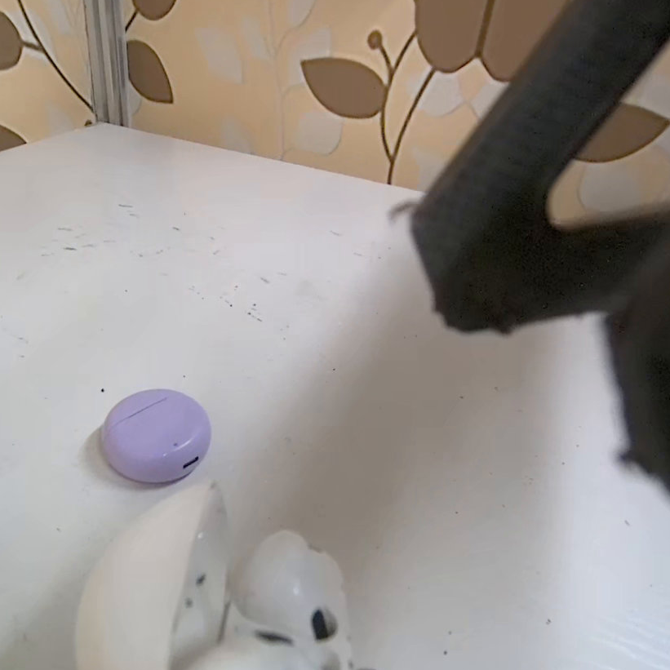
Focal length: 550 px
> Does the purple case at (158, 425) span more than 6 cm in width?
A) No
B) Yes
A)
> Would the purple case at (158, 425) need to be nudged right or left to be horizontally centred in the image?
A) right
B) left
A)
